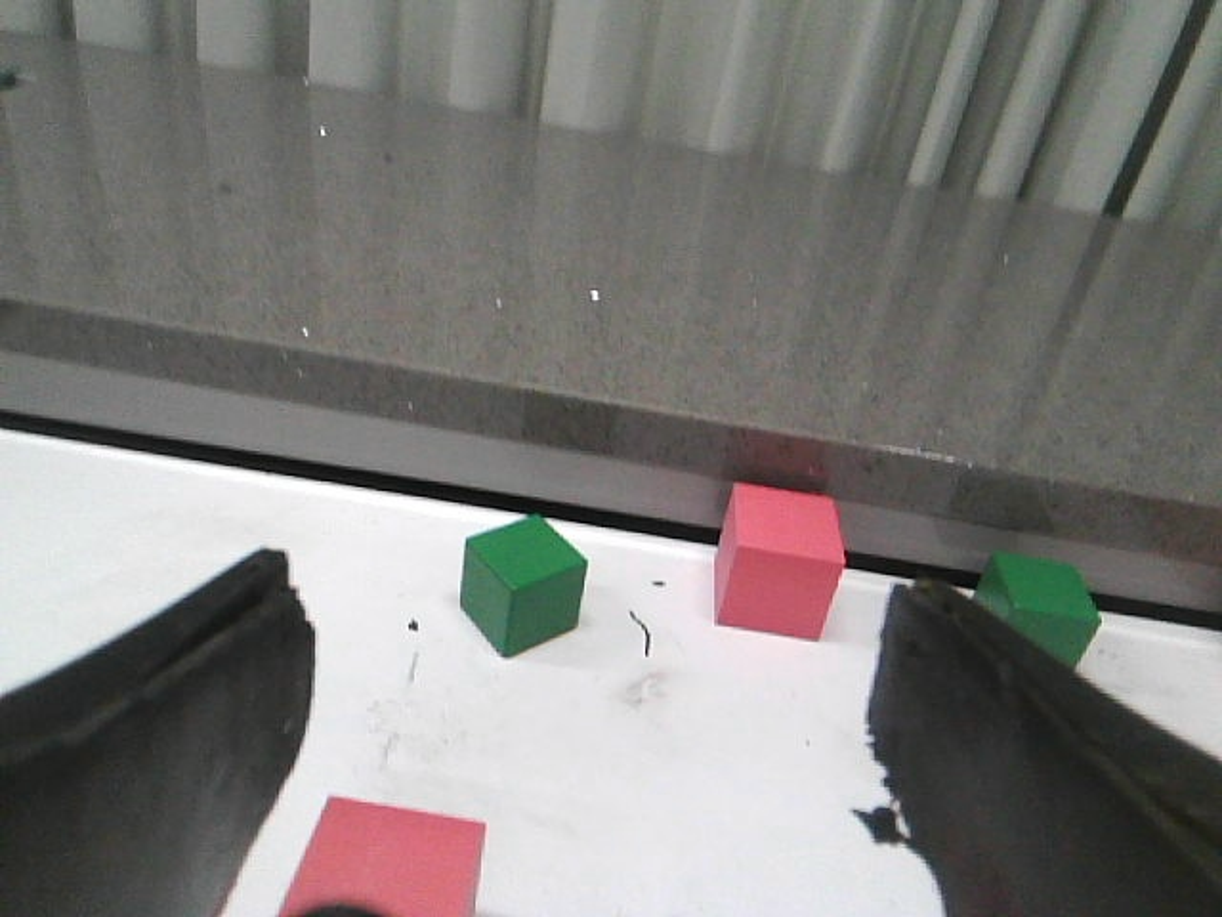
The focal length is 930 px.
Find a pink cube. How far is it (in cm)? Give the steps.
Position in the image: (778, 564)
Endpoints: (767, 632), (792, 492)
Span in pixels = sqrt((792 - 767)^2 + (632 - 492)^2) = 142 px
Actual span ≈ 8.1 cm
Distance from the camera = focal length * actual span / span in pixels = 930 * 8.1 / 142 = 53.0 cm
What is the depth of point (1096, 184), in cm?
107.2
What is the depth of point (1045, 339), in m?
0.732
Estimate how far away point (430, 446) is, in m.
0.585
